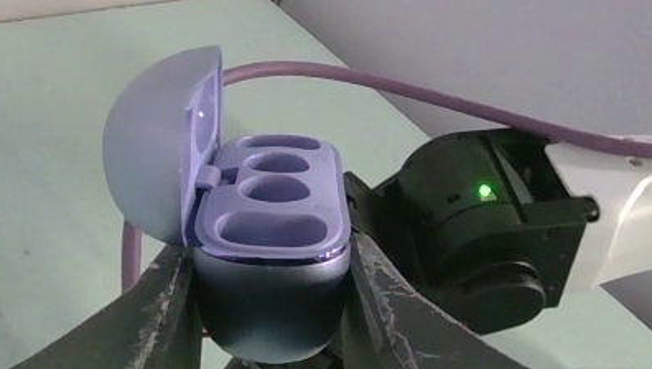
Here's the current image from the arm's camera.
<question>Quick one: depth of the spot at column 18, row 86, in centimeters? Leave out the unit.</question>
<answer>62.0</answer>
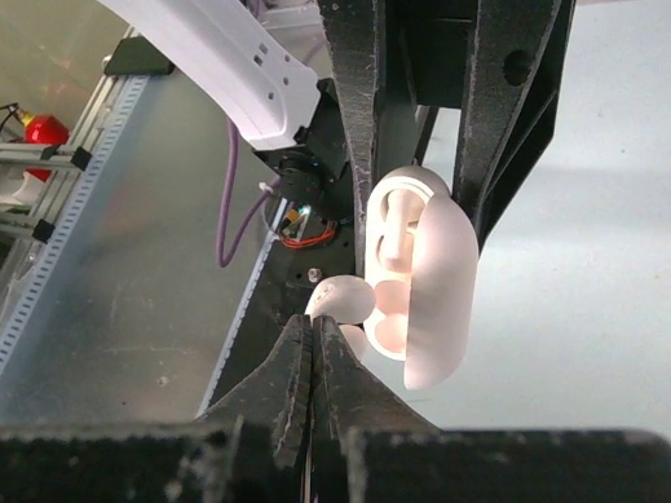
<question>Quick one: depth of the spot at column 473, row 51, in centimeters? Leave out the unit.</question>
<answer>15.4</answer>
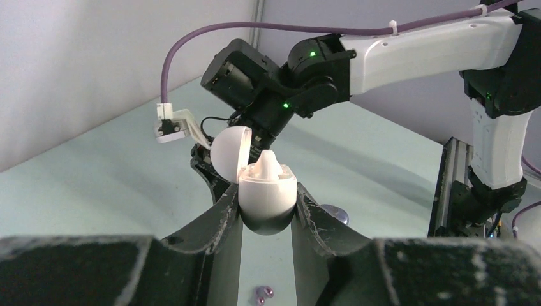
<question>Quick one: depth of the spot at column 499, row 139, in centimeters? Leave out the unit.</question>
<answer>40.6</answer>
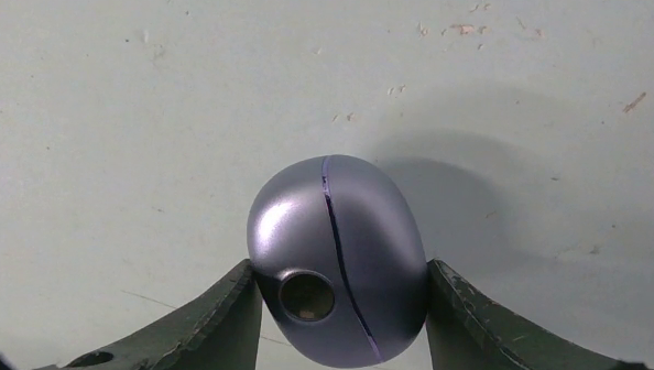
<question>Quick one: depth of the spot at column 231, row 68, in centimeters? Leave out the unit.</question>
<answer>15.0</answer>
